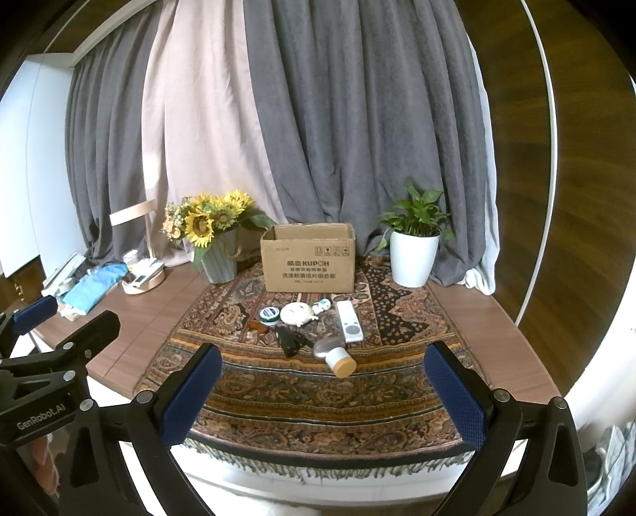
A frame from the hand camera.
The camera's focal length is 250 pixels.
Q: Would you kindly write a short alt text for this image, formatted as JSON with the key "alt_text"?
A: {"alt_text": "Robot grippers facing a rug with a cardboard box and small items, beside flowers and a potted plant"}
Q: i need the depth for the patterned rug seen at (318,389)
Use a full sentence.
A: The patterned rug seen at (318,389) lies at roughly 14.3 inches from the camera.
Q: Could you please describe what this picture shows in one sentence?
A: A wide-angle view shows black gripper jaws with blue pads in front of a wooden surface, where a patterned rug holds a cardboard box and various small items, with flowers, a potted plant and curtains behind.
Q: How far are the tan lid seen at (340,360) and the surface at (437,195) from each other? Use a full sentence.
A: In the real scene, the tan lid seen at (340,360) and the surface at (437,195) are separated by 19.5 inches, point to point.
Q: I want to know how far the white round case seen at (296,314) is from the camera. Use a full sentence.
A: The scene depth at the white round case seen at (296,314) is 19.7 inches.
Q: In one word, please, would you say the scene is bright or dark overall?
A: Bright
